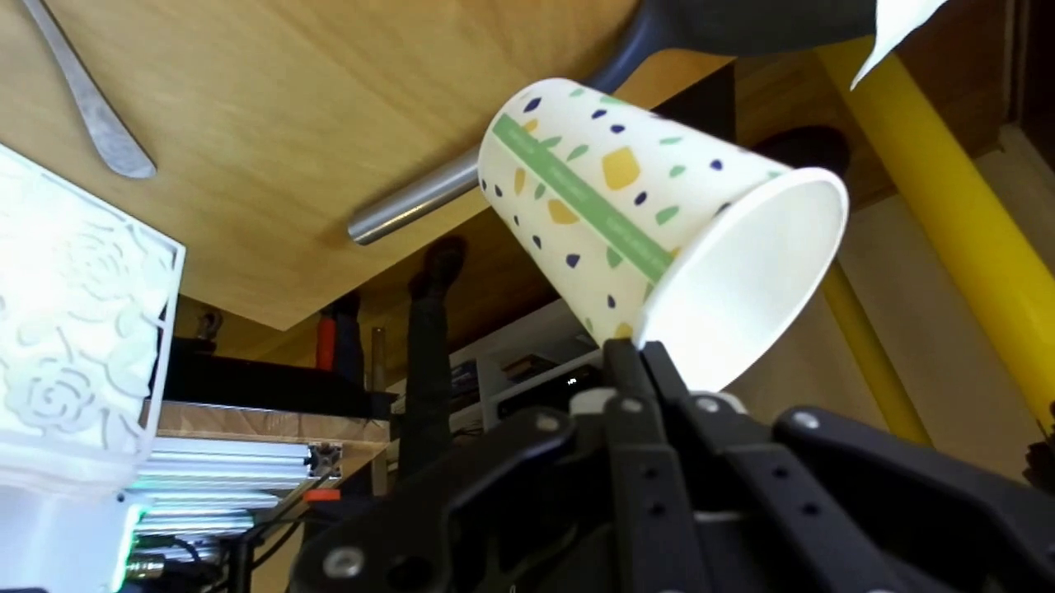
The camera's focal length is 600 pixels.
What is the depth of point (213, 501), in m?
0.643
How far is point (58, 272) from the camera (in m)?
0.331
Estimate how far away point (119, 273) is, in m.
0.364
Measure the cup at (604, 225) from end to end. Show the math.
Real size: about 12.5 cm
Edge pixels: (479, 181), (808, 297)
Size in the image = sqrt((808 - 479)^2 + (297 - 181)^2) = 349 px
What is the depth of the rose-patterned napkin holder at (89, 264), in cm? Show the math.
Real size: about 17.3 cm
Edge pixels: (92, 196), (92, 495)
Size in the image = 495 - 196 = 299 px
Distance = focal length * real size / size in the image = 600 * 17.3 / 299 = 34.7 cm
